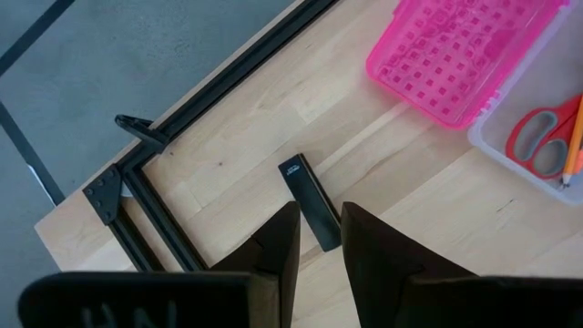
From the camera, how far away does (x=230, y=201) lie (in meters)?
0.395

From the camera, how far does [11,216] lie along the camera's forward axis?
4.622ft

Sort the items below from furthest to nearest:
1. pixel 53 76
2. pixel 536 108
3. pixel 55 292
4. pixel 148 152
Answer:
1. pixel 53 76
2. pixel 148 152
3. pixel 536 108
4. pixel 55 292

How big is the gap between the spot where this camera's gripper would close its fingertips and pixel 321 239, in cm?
22.8

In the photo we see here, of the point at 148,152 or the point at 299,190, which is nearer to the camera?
the point at 299,190

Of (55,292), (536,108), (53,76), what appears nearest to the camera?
(55,292)

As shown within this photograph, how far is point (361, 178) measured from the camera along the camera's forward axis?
0.368 metres

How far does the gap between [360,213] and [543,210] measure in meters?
0.358

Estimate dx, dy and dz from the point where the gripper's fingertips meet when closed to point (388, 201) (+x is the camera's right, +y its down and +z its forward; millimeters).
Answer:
(106, 24, 252)

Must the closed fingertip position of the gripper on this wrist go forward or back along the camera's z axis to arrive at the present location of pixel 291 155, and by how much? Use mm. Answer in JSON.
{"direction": "forward", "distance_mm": 273}

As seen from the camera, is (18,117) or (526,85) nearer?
(526,85)

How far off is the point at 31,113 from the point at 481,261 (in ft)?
6.086

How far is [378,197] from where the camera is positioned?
36.4 cm

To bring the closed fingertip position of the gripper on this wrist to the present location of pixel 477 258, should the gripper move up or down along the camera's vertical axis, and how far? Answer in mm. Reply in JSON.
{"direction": "down", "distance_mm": 89}

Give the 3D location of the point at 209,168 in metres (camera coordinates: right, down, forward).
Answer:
(-0.114, 0.002, 0.400)

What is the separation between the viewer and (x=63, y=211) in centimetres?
42.7

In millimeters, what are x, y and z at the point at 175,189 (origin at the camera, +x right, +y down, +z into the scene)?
(-164, 31, 407)

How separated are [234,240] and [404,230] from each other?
21.8 centimetres

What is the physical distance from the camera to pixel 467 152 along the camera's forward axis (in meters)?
0.347

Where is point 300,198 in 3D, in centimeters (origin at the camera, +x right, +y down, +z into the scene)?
(0.7, 3.6, 33.7)

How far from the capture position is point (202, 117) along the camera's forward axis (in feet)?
1.320

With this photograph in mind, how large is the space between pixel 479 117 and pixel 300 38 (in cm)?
23.9

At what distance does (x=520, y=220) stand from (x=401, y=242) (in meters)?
0.357

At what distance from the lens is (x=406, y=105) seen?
0.359m

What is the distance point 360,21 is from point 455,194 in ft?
0.798

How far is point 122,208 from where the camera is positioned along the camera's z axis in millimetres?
403
